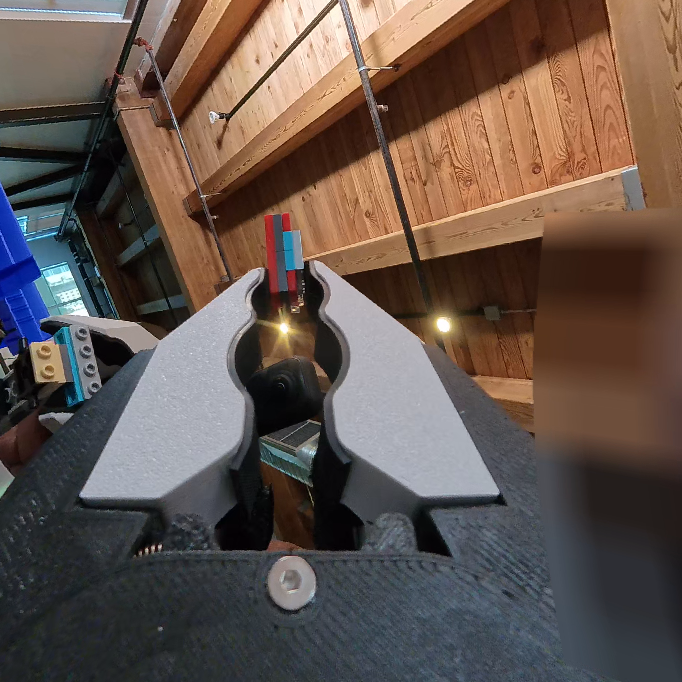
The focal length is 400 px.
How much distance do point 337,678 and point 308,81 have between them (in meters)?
3.887

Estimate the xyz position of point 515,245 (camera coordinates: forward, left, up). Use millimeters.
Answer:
(2667, -1067, 624)

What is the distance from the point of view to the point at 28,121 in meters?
4.232

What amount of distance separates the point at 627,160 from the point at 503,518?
2.640m

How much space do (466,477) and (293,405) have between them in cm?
21.3

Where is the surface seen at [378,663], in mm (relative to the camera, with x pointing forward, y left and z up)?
(48, -3, -35)

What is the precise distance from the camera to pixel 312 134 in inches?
130.95

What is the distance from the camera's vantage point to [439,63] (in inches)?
98.28

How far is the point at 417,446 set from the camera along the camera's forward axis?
7.6 centimetres

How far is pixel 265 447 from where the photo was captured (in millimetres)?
4182

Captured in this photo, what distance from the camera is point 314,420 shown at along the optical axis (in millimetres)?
4107

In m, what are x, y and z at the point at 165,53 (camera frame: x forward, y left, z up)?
(4.038, 1.983, 3.230)

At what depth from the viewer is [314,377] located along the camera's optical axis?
11.19 inches

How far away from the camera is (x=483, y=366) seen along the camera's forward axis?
323.5cm

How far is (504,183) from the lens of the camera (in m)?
2.550
